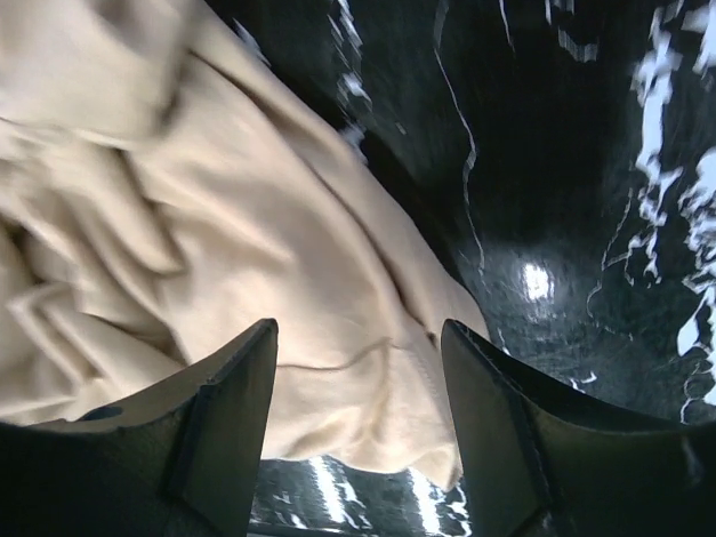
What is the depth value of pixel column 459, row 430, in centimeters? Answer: 12.5 cm or so.
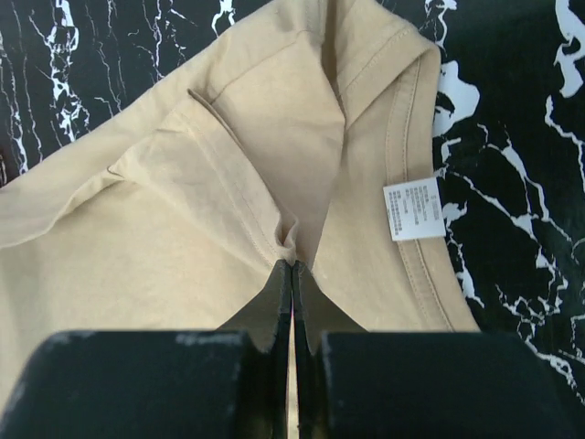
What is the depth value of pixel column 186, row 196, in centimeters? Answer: 25.8 cm or so.
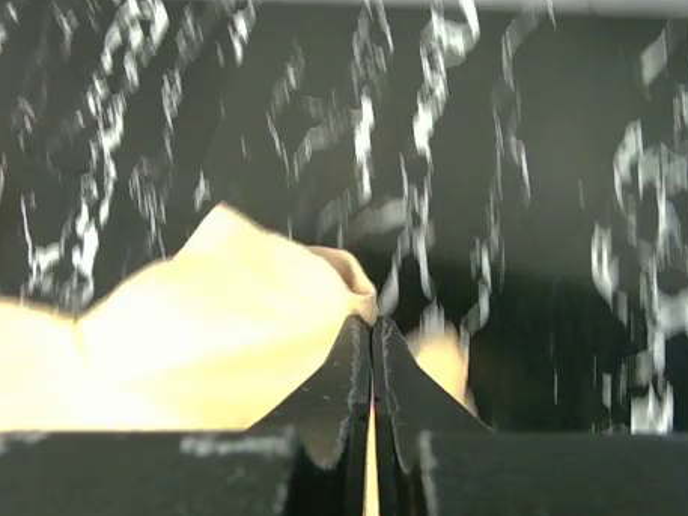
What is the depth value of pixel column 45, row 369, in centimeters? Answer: 33.5 cm or so.
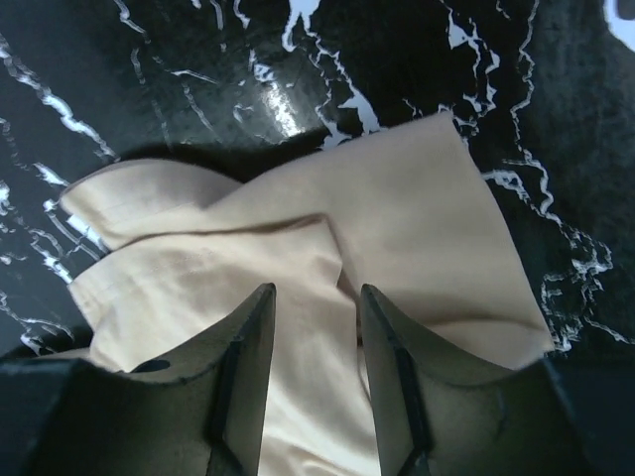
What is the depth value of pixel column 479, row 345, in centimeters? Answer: 17.0 cm or so.
